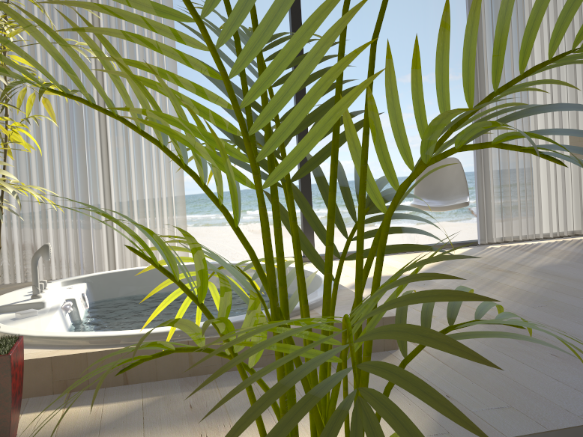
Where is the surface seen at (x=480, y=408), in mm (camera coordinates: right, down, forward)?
(522, 525, 1866)

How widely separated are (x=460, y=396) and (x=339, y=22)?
1571 millimetres

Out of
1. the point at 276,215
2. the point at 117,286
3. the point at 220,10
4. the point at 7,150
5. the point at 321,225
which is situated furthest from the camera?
the point at 220,10

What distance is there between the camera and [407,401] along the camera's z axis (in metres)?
1.95

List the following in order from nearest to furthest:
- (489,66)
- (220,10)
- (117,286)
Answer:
(117,286), (489,66), (220,10)

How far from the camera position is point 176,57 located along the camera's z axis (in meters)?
0.65

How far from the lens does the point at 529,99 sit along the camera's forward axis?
4852mm

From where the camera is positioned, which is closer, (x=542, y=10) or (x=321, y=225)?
(x=542, y=10)

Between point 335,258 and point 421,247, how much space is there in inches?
146

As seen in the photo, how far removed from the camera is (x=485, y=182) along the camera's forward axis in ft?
15.8

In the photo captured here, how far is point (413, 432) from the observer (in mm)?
489

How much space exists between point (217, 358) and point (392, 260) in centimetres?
241

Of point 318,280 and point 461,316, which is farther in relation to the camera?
point 318,280

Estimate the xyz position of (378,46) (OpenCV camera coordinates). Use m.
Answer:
(1.98, -3.89, 14.80)

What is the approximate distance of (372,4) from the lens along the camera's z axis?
14.7 meters

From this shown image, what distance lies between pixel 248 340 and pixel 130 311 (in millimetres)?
2683

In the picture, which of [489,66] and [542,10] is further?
[489,66]

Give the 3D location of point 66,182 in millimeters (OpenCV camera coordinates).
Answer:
(-1402, -223, 4126)

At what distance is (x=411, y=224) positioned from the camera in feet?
49.7

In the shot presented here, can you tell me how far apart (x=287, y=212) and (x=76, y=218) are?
341 centimetres

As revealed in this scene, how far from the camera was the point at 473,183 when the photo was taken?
1497 centimetres

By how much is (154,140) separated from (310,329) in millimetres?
311

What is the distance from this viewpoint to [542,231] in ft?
16.1
